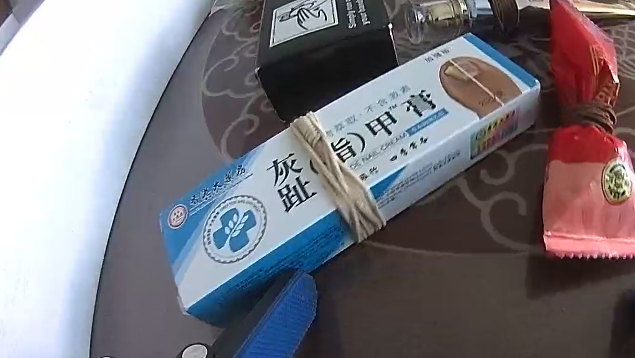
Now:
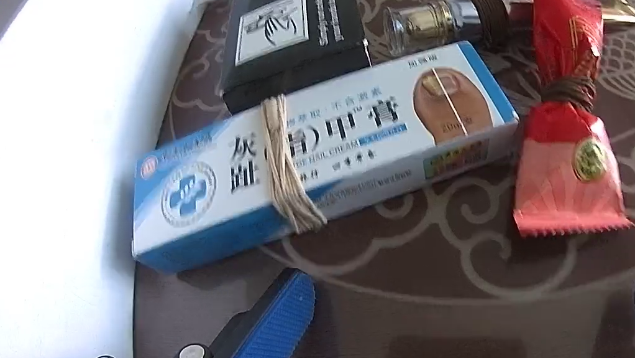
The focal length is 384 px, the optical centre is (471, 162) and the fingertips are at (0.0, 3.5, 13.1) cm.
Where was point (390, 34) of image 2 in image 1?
[411, 26]
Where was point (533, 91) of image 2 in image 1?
[545, 76]
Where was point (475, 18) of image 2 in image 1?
[488, 10]
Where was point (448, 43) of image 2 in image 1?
[464, 33]
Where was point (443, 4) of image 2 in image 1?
out of view
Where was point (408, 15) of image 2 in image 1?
[427, 7]
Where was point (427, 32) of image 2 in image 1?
[445, 22]
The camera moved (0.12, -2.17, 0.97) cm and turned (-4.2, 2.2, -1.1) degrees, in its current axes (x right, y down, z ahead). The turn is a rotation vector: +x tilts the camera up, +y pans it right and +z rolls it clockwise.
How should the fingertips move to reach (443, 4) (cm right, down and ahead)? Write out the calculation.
In image 1: out of view, so can't triangulate
Estimated depth ≈ 14.4 cm
Right of the camera ≈ -1.1 cm
Down from the camera ≈ -6.3 cm
Offset = (right, down, depth) - fingertips = (-1.1, -6.3, 14.4) - (0.0, 3.5, 13.1) = (-1.1, -9.8, 1.3) cm
Would the fingertips close on that exact spot? no
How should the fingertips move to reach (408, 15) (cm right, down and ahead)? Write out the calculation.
In image 1: (427, 7)
Lens distortion: small
Without the rotation = (427, 7) rotated by (4.2, -2.2, 1.1) degrees = (414, -29)
Disparity in y = -29 - 15 = -44 px
Pixels from centre = -29 - 162 = -191 px
Depth = (focal length × move down - pixels from centre × move ahead) / disparity = (384 × (-2.17) - (-191) × 0.97) / (-44) = (-833.28 - (-185.27)) / (-44) = -648.01 / (-44) = 14.7 cm
Right of the camera ≈ -2.6 cm
Down from the camera ≈ -6.0 cm
Offset = (right, down, depth) - fingertips = (-2.6, -6.0, 14.7) - (0.0, 3.5, 13.1) = (-2.6, -9.5, 1.6) cm
Would the fingertips close on that exact spot? no
